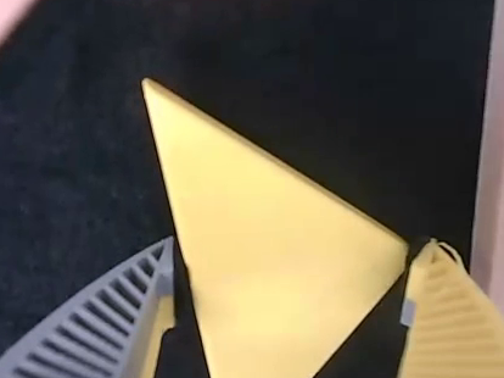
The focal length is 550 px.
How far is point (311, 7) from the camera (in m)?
0.103
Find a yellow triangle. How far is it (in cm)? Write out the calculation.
Pixel: (290, 267)
Edge pixels: (189, 271), (381, 226)
Size in the image = sqrt((381 - 189)^2 + (271 - 226)^2) = 197 px
Physical size: about 4.1 cm
Depth = focal length * physical size / size in the image = 550 * 4.1 / 197 = 11.4 cm
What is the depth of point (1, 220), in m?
0.120
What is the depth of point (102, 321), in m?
0.098
